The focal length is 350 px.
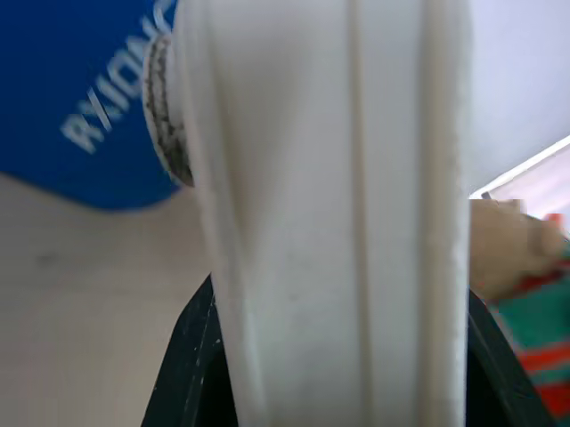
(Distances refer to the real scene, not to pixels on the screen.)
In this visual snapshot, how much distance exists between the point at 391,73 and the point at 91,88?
198 millimetres

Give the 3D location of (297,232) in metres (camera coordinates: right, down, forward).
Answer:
(0.002, 0.003, 0.058)

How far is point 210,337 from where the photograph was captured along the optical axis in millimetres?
64

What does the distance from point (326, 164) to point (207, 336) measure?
0.124ft

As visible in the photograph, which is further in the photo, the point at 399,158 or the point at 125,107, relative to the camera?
the point at 125,107

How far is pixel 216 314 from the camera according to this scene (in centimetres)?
6.7

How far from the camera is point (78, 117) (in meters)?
0.212

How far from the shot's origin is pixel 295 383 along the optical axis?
6.0 centimetres

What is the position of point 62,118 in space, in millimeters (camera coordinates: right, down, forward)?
(-134, -58, 210)

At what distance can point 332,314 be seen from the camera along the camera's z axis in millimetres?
59

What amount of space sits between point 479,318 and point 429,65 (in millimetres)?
49

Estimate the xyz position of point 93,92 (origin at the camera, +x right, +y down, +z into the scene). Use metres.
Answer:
(-0.111, -0.071, 0.202)

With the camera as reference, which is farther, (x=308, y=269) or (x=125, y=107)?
(x=125, y=107)

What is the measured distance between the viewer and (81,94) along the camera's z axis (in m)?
0.201

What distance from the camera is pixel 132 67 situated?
19.5 centimetres

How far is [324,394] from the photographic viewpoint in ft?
0.197

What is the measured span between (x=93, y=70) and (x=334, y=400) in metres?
0.208

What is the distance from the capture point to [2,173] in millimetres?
228

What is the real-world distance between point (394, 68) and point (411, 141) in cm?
1.2
